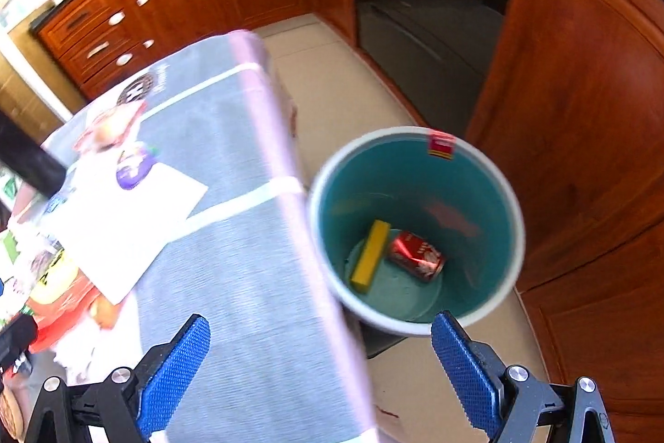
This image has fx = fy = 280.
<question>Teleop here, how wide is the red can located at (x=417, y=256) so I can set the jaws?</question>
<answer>About 5.9 centimetres across.</answer>
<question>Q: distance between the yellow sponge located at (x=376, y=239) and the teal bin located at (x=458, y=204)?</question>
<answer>It comes to 14.4 centimetres.</answer>
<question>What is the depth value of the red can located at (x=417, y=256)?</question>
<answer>I'd estimate 45.7 centimetres.</answer>
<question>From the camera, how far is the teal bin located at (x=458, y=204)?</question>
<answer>Around 36.8 centimetres.</answer>
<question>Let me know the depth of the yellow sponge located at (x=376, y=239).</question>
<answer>Close to 45.1 centimetres.</answer>
